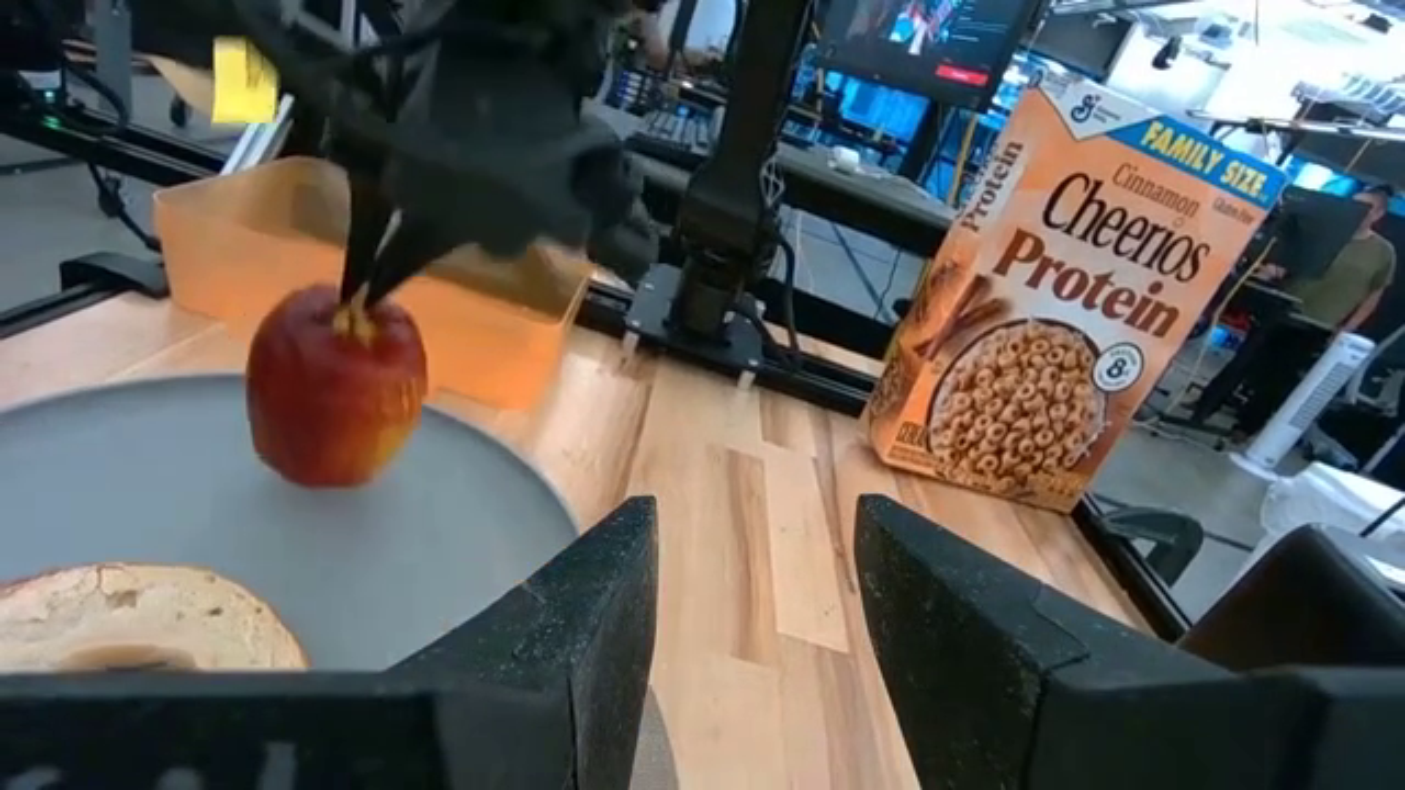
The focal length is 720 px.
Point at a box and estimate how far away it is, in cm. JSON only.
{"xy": [1109, 218], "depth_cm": 49.7}
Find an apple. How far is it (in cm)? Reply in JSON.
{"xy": [339, 376], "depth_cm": 28.7}
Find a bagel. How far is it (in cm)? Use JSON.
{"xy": [115, 615], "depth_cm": 23.2}
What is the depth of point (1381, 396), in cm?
397.9
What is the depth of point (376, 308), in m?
0.30
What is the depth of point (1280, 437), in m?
3.78
